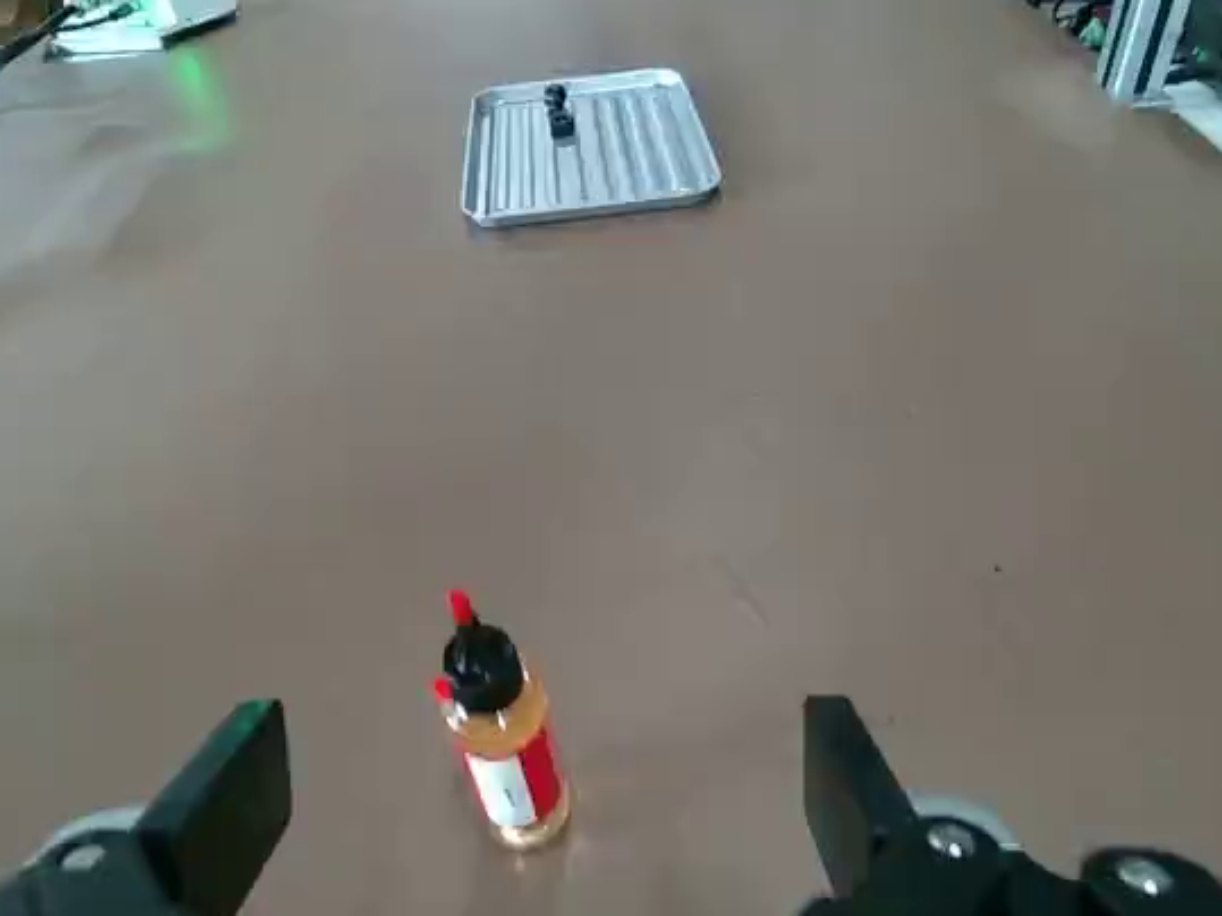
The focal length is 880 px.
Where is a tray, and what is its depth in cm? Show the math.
Pixel: (635, 153)
Edges: (464, 160), (706, 133)
Apparent size = √((706 − 464)² + (160 − 133)²) = 244 px
Actual size ≈ 20.1 cm
Depth = focal length × actual size / apparent size = 880 × 20.1 / 244 = 72.5 cm
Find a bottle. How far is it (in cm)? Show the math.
Pixel: (495, 701)
Edges: (457, 734), (545, 698)
Apparent size = √((545 − 457)² + (734 − 698)²) = 95 px
Actual size ≈ 2.9 cm
Depth = focal length × actual size / apparent size = 880 × 2.9 / 95 = 26.9 cm
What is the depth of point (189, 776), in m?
0.116
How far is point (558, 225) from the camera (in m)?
0.654
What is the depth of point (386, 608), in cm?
40.1
